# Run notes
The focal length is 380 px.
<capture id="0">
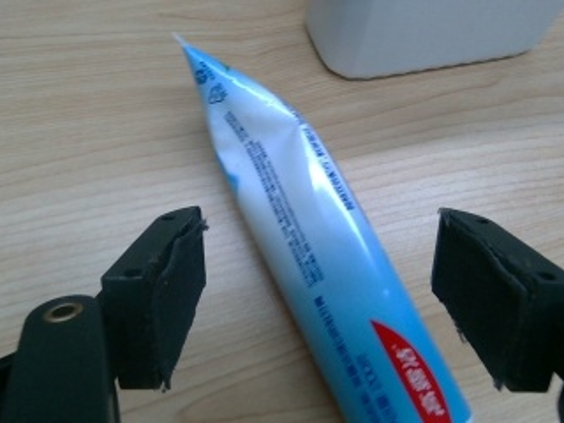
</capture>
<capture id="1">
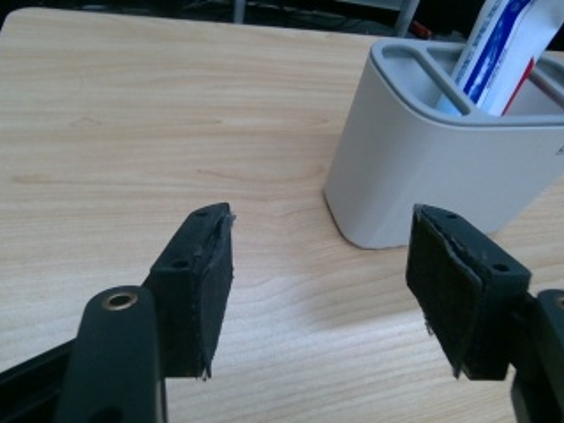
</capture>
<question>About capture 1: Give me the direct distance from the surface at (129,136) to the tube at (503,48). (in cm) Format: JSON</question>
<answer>{"estimate_cm": 25.5}</answer>
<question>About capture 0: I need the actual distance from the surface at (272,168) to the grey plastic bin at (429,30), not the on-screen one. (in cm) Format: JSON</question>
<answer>{"estimate_cm": 11.7}</answer>
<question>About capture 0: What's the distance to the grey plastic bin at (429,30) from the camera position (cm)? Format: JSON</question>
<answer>{"estimate_cm": 19.6}</answer>
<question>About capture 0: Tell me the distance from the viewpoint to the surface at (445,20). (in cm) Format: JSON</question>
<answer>{"estimate_cm": 19.1}</answer>
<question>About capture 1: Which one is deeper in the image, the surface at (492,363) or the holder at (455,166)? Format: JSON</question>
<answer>{"estimate": "holder at (455,166)"}</answer>
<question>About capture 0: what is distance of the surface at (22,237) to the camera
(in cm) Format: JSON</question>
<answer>{"estimate_cm": 16.8}</answer>
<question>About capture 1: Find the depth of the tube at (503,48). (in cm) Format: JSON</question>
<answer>{"estimate_cm": 21.4}</answer>
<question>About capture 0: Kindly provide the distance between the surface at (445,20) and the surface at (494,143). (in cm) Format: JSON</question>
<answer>{"estimate_cm": 7.1}</answer>
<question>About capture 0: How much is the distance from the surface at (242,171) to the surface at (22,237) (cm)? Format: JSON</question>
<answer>{"estimate_cm": 10.2}</answer>
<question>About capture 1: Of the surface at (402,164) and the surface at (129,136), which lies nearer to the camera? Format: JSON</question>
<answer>{"estimate": "surface at (402,164)"}</answer>
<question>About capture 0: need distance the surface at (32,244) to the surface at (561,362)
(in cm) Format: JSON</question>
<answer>{"estimate_cm": 18.8}</answer>
